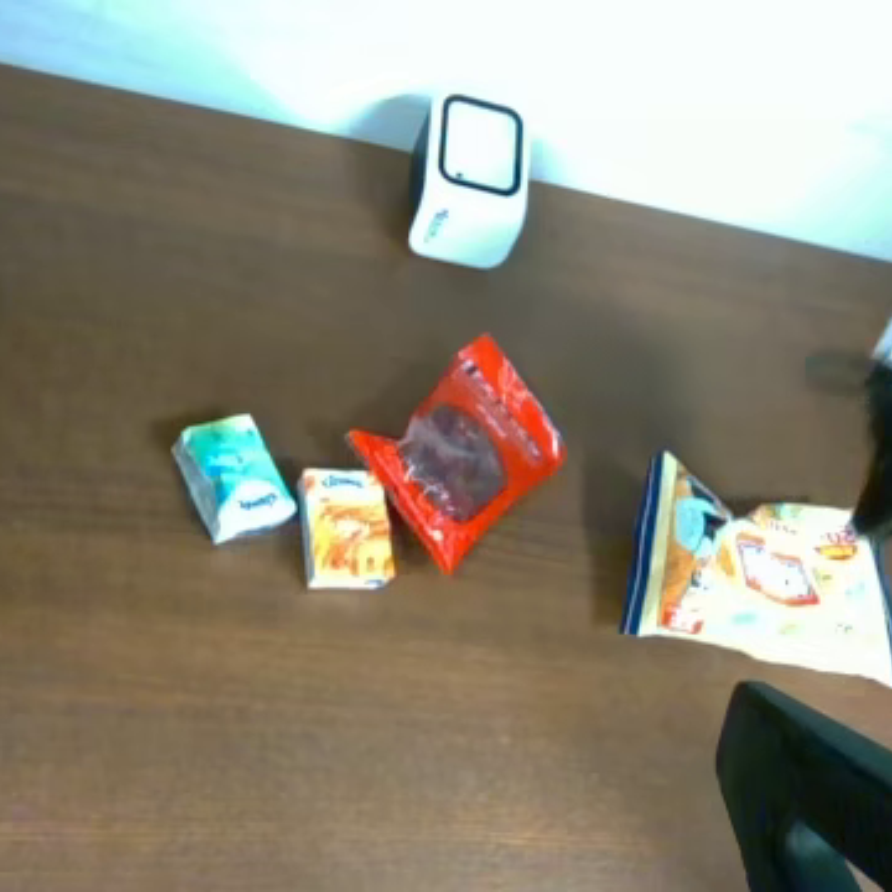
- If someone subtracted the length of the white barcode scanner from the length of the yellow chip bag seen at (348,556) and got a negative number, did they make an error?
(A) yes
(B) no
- B
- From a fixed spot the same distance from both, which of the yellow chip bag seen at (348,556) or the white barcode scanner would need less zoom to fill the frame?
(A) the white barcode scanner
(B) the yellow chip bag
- A
